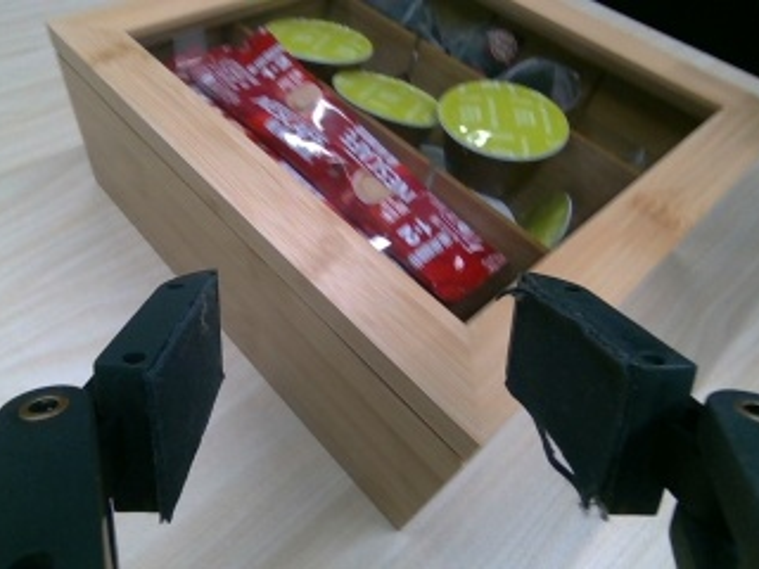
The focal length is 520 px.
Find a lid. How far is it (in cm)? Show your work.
Pixel: (501, 119)
Edge pixels: (439, 120), (565, 120)
Size in the image = 565 - 439 = 126 px
Physical size ≈ 5.2 cm
Distance from the camera = focal length · physical size / size in the image = 520 · 5.2 / 126 = 21.5 cm
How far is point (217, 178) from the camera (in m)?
0.163
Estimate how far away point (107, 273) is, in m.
0.243
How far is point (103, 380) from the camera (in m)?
0.070
